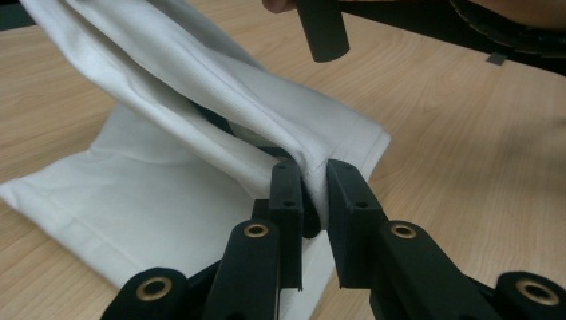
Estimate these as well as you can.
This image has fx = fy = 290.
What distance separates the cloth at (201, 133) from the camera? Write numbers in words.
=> Twelve centimetres
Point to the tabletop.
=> (468, 153)
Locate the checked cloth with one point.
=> Checked cloth not visible
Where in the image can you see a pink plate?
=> Pink plate not visible
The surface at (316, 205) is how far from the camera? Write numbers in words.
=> Ten centimetres
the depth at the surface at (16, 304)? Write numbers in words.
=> Fourteen centimetres
